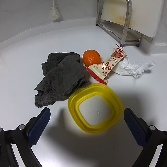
Prompt: hey which is further back, the yellow lid at [95, 107] or the metal rack at [126, 24]
Use a full sentence.
Response: As for the yellow lid at [95, 107] and the metal rack at [126, 24], the farther away is the metal rack.

Prompt: hey which is further back, the brush at [53, 10] or the red-and-cream snack wrapper at [108, 66]
Use a full sentence.
Response: As for the brush at [53, 10] and the red-and-cream snack wrapper at [108, 66], the farther away is the brush.

Prompt: hey which is further back, the point at [119, 154] or the crumpled white tissue at [133, 68]
Use a full sentence.
Response: As for the point at [119, 154] and the crumpled white tissue at [133, 68], the farther away is the crumpled white tissue at [133, 68].

Prompt: hey which is further back, the point at [89, 18] or the grey rag at [60, 76]
Use a full sentence.
Response: As for the point at [89, 18] and the grey rag at [60, 76], the farther away is the point at [89, 18].

